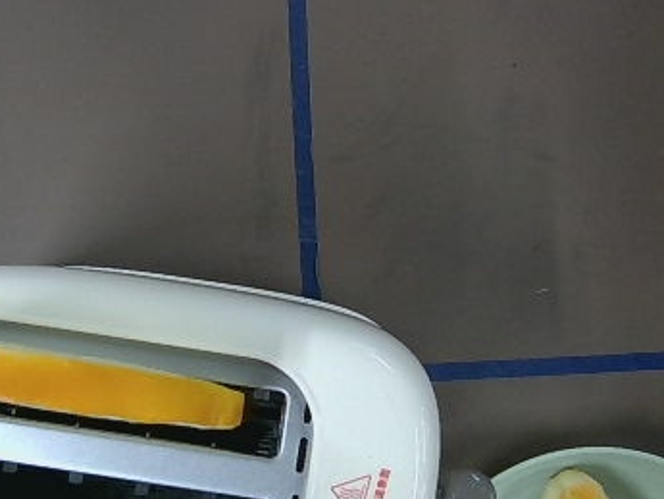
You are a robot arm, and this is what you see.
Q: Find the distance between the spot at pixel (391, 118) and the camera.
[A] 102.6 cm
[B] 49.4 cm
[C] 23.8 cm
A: [B]
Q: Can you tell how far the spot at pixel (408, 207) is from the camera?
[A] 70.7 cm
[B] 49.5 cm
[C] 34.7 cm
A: [B]
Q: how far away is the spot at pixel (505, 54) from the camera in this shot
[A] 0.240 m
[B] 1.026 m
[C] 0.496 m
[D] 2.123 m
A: [C]
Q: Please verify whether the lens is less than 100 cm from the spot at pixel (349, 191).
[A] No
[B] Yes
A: [B]
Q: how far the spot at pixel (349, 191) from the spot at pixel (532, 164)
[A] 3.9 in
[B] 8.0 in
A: [A]
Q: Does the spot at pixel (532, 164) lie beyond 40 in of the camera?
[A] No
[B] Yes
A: [A]
